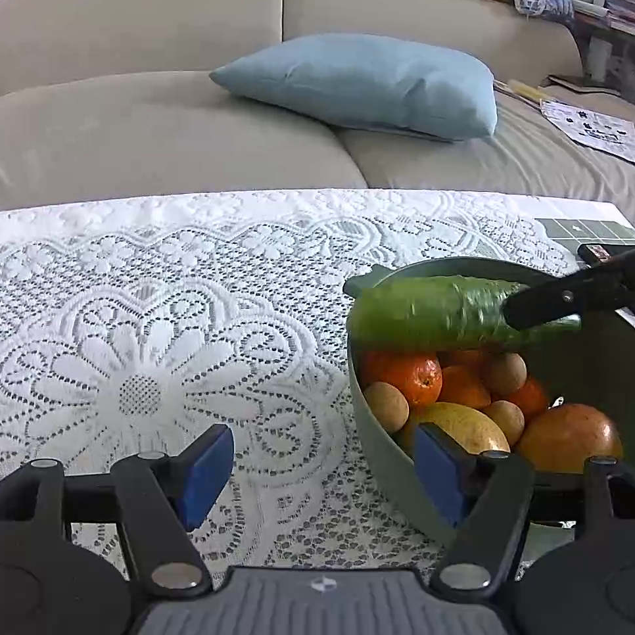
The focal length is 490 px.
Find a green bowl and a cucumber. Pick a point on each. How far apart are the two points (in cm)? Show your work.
Green bowl: at (603, 365), depth ~ 28.1 cm
Cucumber: at (435, 312), depth ~ 23.5 cm
Difference across the image ~ 13.2 cm
Depth difference = 28.1 - 23.5 = 4.6 cm
Total distance = sqrt(difference across the image**2 + depth difference**2) = sqrt(13.2**2 + 4.6**2) = 14.0 cm
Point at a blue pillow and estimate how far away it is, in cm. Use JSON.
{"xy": [347, 81], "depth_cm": 67.6}
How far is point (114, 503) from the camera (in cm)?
8.5
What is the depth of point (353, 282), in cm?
27.2
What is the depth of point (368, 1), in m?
1.076
